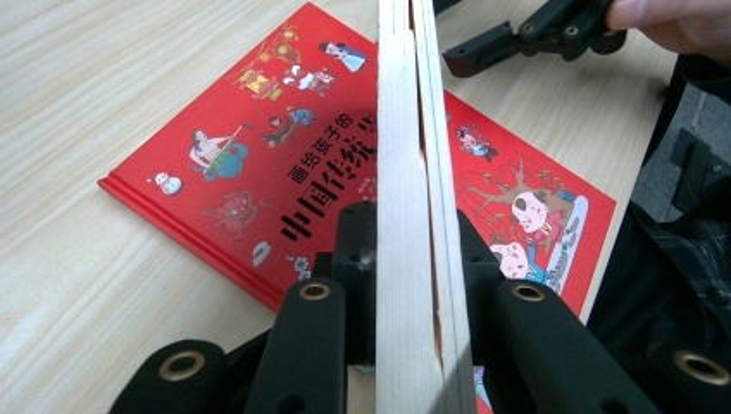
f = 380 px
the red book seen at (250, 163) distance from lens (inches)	7.9
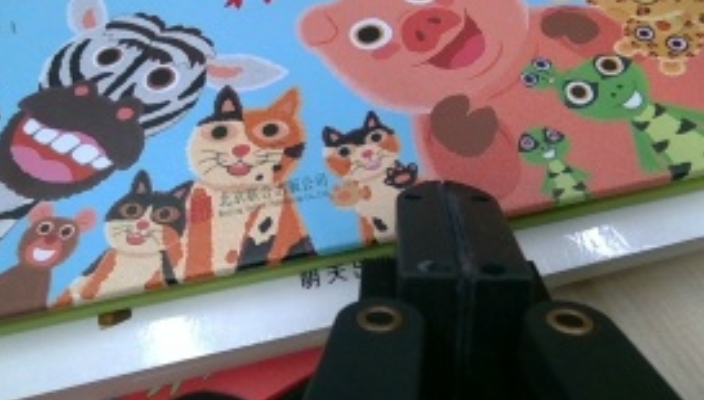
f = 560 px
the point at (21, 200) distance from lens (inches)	4.7
